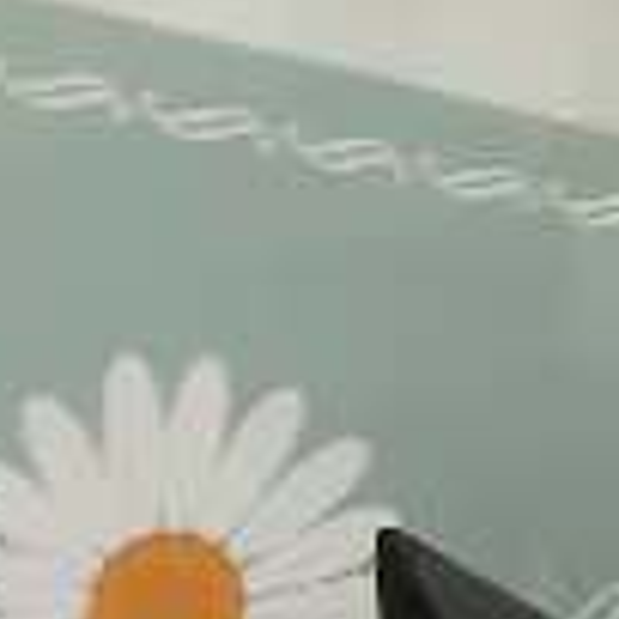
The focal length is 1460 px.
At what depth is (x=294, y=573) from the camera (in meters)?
0.35

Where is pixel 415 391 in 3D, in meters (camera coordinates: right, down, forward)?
(0.026, 0.020, 0.359)

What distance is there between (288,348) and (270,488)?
0.03 meters

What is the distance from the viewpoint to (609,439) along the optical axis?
1.234 ft

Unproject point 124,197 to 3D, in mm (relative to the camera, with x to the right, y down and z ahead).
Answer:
(-42, -26, 333)

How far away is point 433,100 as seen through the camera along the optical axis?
35.4cm

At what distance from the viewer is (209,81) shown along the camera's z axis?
0.34 m

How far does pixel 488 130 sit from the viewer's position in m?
0.36

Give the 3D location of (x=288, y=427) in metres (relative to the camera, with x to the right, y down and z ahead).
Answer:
(-0.005, 0.028, 0.349)

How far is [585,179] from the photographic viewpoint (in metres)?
0.37

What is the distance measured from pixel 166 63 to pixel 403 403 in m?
0.10

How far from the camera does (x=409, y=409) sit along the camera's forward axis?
35.9 cm

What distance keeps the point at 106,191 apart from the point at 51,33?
0.04 meters

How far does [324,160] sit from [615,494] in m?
0.12

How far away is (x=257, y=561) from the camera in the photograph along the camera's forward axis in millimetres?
349

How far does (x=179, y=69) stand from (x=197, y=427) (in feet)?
0.27

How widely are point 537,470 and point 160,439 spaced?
0.10 meters

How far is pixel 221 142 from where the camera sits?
0.34 metres
